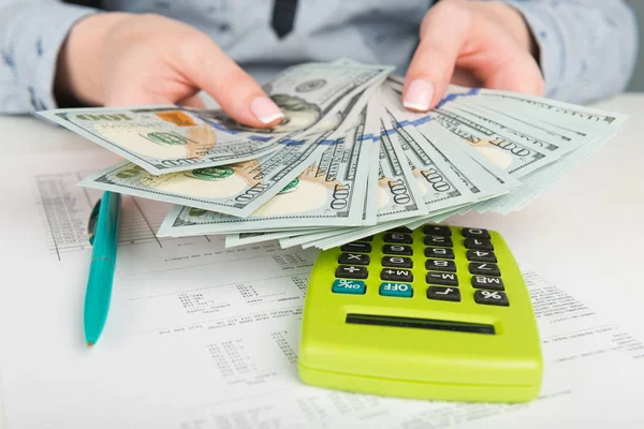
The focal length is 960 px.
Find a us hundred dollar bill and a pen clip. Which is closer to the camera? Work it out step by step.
Us hundred dollar bill: at (216, 128), depth ≈ 46.7 cm
Pen clip: at (92, 222), depth ≈ 41.5 cm
Comparison: 41.5 < 46.7
Closer to the camera: pen clip
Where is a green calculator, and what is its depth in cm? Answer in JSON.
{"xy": [422, 319], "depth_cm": 34.0}
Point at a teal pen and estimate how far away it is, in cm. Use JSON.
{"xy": [101, 264], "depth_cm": 37.0}
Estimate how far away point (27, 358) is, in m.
0.332
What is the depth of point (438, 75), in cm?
48.5
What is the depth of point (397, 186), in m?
0.393
